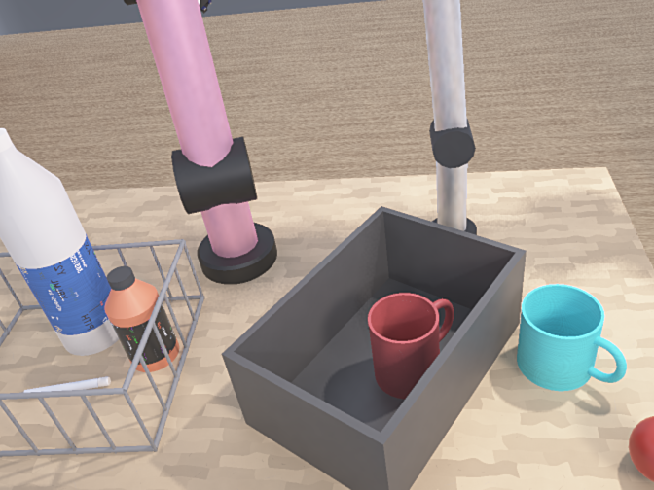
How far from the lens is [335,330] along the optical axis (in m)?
0.772

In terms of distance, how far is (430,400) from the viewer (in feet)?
1.871

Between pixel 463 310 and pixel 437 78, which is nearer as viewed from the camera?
pixel 437 78

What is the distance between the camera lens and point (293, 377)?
2.379ft

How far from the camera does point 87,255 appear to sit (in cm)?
75.5

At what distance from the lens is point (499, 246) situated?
0.693m

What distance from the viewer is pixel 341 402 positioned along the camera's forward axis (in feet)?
2.267

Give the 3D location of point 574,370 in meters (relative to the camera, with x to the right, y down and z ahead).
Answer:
(0.271, 0.138, 0.646)

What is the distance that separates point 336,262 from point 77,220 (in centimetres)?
32.4

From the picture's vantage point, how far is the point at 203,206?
32.26 inches

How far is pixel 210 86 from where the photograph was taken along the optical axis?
2.468ft

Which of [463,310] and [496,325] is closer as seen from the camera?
[496,325]

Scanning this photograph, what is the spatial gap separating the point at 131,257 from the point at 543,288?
642mm

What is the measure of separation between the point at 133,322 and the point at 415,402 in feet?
1.192

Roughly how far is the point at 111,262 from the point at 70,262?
0.244m

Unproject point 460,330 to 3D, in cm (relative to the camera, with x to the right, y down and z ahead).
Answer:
(13.5, 8.6, 59.9)

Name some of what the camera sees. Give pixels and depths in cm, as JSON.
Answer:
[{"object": "bottle", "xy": [47, 245], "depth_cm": 70.5}, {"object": "mug", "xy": [406, 325], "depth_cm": 71.4}, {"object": "marker", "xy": [75, 385], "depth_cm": 75.8}]
